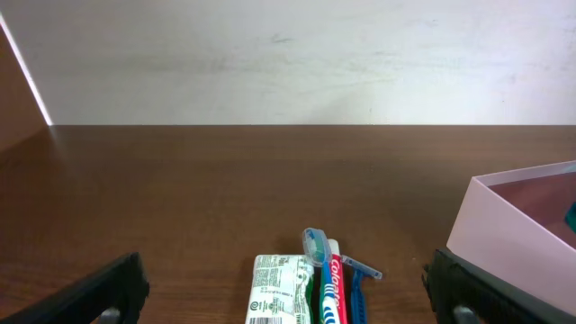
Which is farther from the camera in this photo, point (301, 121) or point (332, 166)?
point (301, 121)

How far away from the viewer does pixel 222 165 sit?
0.490 m

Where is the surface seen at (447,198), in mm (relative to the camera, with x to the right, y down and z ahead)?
(220, 49, 403)

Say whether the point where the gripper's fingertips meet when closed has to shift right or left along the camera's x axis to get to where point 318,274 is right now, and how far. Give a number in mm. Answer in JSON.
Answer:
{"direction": "right", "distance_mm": 28}

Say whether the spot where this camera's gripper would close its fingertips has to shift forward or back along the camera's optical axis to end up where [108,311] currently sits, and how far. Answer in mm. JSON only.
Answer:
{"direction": "back", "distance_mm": 17}

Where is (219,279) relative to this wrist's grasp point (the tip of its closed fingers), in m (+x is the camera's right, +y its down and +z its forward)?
(-0.069, 0.083, 0.198)

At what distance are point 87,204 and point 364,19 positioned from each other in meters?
0.539

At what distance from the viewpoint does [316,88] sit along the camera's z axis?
1.950ft

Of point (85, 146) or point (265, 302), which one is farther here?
point (85, 146)

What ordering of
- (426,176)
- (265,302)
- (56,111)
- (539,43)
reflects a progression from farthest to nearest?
(56,111) > (539,43) > (426,176) > (265,302)

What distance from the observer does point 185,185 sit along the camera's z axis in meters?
0.438

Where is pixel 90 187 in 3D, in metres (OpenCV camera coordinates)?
(-0.299, 0.037, 0.437)

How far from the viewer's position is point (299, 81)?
0.588 m

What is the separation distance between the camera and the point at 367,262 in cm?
30.9

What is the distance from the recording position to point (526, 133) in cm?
58.3

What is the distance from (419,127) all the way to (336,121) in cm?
17.7

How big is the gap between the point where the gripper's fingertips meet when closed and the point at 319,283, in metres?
0.186

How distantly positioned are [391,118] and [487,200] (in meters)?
0.382

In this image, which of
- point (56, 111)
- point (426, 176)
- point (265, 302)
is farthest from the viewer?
point (56, 111)

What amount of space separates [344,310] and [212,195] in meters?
0.244

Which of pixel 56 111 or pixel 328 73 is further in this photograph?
pixel 56 111

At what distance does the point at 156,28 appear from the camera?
0.547 m

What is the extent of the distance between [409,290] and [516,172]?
0.162 metres

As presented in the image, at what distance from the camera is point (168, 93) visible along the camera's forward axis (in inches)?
23.99

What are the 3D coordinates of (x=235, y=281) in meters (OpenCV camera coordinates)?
(-0.054, 0.118, 0.291)

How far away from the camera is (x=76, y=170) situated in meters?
0.479

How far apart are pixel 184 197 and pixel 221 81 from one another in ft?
0.924
